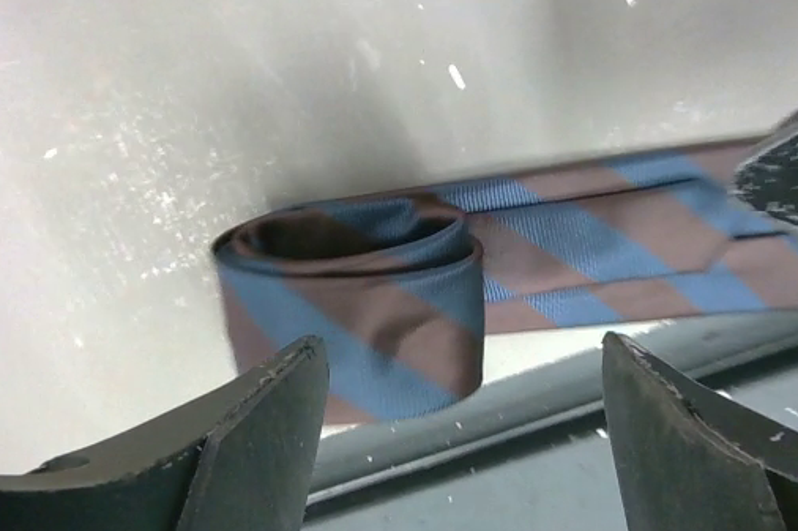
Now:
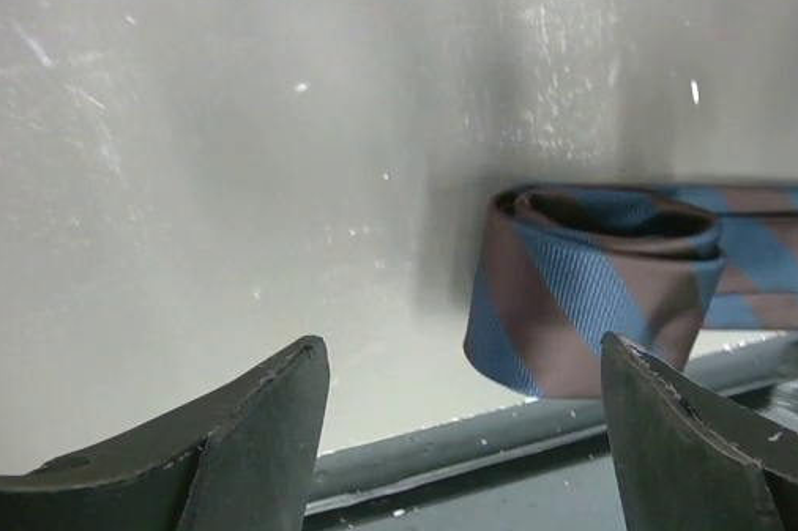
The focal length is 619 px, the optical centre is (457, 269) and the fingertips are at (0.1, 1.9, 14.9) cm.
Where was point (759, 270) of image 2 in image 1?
[588, 260]
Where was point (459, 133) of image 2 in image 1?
[211, 168]
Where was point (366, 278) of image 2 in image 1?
[171, 315]
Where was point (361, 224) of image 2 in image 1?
[150, 267]
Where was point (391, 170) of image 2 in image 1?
[161, 214]
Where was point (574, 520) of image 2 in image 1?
out of view
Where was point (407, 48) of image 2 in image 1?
[134, 97]
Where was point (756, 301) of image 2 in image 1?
[606, 293]
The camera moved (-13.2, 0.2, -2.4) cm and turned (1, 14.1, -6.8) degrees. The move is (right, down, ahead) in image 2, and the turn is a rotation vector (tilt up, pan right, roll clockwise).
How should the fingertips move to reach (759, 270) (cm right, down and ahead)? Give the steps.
Same point in image 1: (588, 260)
Lens distortion: small
With the camera's turn undone = (588, 260) rotated by (-1, -14.1, 6.8) degrees = (434, 277)
Shift in x = 434 - 759 = -325 px
Pixels from centre = 434 - 457 = -23 px
Depth = (focal length × move right - pixels from centre × move ahead) / shift = (619 × (-13.2) - (-23) × (-2.4)) / (-325) = (-8170.8 - 55.2) / (-325) = -8226 / (-325) = 25.3 cm
Right of the camera ≈ 12.5 cm
Down from the camera ≈ 0.1 cm
Offset = (right, down, depth) - fingertips = (12.5, 0.1, 25.3) - (0.1, 1.9, 14.9) = (12.4, -1.8, 10.4) cm
Between the fingers? no
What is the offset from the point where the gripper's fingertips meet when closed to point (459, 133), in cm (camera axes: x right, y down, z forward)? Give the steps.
Same point in image 1: (211, 168)
Lens distortion: small
With the camera's turn undone = (211, 168) rotated by (-1, -14.1, 6.8) degrees = (29, 123)
Shift in x = 29 - 459 = -430 px
Pixels from centre = 29 - 457 = -428 px
Depth = (focal length × move right - pixels from centre × move ahead) / shift = (619 × (-13.2) - (-428) × (-2.4)) / (-430) = (-8170.8 - 1027.2) / (-430) = -9198 / (-430) = 21.4 cm
Right of the camera = (x - centre x) × depth / focal length = (459 - 457) × 21.4 / 619 = 0.1 cm
Down from the camera = (y - centre y) × depth / focal length = (133 - 269) × 21.4 / 619 = -4.7 cm
Offset = (right, down, depth) - fingertips = (0.1, -4.7, 21.4) - (0.1, 1.9, 14.9) = (0.0, -6.6, 6.5) cm
Between the fingers? no
